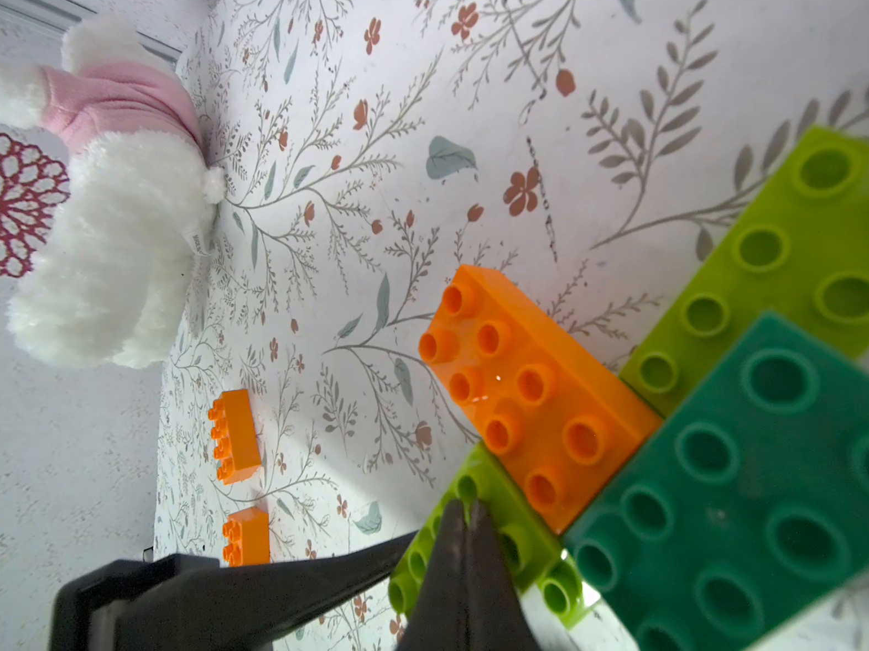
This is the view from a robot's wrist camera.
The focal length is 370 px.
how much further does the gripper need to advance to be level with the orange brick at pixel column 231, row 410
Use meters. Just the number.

0.177

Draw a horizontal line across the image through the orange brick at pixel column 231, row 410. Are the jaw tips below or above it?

below

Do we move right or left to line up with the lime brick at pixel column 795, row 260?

right

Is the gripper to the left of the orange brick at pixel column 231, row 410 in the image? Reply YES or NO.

NO

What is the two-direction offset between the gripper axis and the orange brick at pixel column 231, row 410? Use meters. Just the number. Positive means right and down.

[-0.199, 0.117]

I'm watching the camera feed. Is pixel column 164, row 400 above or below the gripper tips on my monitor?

above

